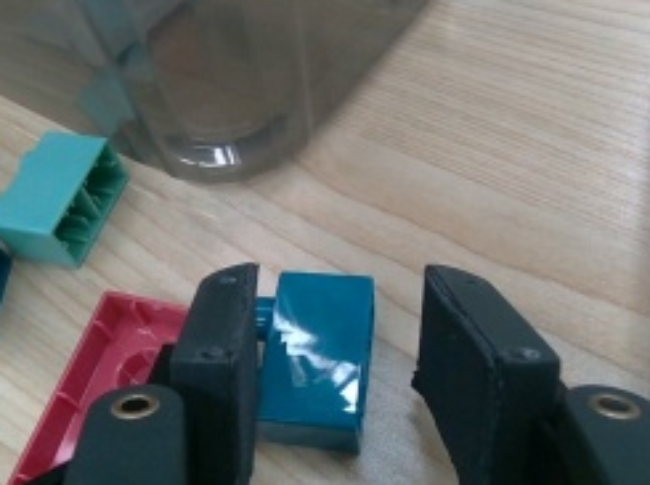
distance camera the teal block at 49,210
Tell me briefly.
From the lens, the teal block at 49,210 is about 13.8 centimeters away.
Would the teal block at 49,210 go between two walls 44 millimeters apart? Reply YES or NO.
YES
